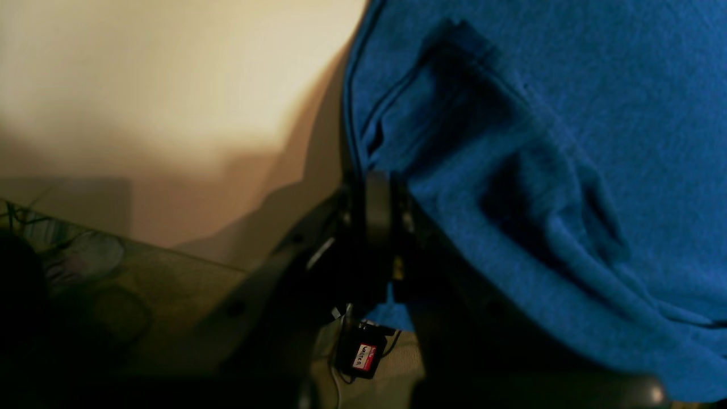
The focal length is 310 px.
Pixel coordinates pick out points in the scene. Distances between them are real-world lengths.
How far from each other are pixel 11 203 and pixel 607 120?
23.0 cm

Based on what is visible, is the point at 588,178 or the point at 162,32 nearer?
the point at 162,32

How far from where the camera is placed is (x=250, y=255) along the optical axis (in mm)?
114

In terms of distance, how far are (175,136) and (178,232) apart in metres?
0.033

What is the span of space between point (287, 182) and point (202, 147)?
0.098 ft

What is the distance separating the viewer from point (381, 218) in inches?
3.95

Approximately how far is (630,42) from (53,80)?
0.710 ft

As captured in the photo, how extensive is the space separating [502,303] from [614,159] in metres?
0.128

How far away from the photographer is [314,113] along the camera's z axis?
111mm

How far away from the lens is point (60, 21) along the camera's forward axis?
89 millimetres

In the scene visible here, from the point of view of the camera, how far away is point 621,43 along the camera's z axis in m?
0.133

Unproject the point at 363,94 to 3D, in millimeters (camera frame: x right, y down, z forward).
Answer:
(-2, -41, 112)

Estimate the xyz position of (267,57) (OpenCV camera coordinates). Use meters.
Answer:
(-0.034, -0.051, 0.104)

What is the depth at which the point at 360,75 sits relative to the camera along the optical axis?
11.0cm

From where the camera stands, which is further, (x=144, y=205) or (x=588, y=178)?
(x=588, y=178)

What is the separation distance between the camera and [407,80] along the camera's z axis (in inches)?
4.59

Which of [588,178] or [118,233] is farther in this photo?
[588,178]

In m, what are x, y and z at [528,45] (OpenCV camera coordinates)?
(0.065, -0.067, 0.126)

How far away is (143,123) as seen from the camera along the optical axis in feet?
0.323

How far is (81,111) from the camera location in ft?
0.307

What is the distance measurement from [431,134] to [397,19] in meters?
0.044
